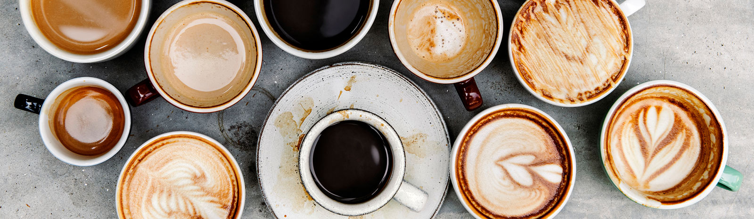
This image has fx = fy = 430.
**Measure the width of the ceramic mug at pixel x=708, y=117 from the image. (in m) Leave out the unit.**
0.10

**I'd like to know the width of the white coffee cup at pixel x=47, y=128. (in m) Leave out the unit.**
0.06

